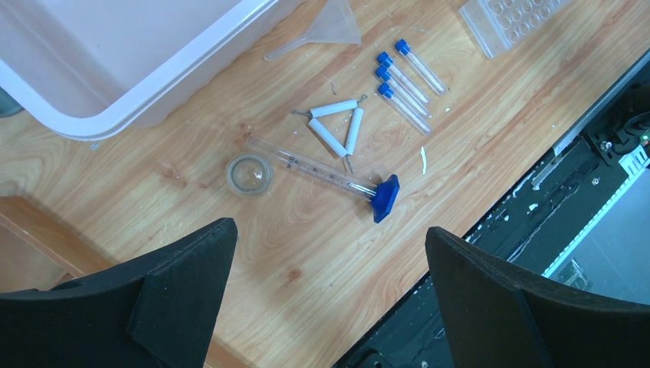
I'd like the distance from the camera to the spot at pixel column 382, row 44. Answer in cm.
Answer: 39.4 cm or so.
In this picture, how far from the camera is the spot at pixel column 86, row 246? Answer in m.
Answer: Close to 0.329 m.
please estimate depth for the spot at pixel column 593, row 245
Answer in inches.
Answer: It's 18.5 in away.
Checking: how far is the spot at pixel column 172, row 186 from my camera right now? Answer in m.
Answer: 0.348 m.
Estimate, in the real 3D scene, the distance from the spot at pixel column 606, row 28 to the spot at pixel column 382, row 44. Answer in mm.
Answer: 343 mm or so.
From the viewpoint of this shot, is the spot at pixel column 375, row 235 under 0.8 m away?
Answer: Yes.
